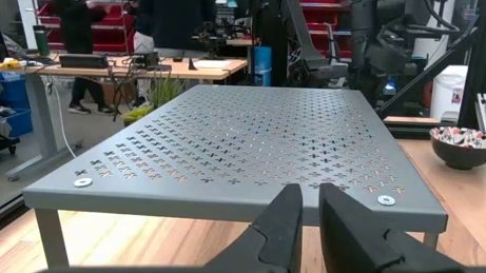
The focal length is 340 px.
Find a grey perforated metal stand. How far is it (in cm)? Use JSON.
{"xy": [247, 139], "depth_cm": 27.0}
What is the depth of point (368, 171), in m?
0.220
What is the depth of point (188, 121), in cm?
30.8
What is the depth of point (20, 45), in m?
2.581
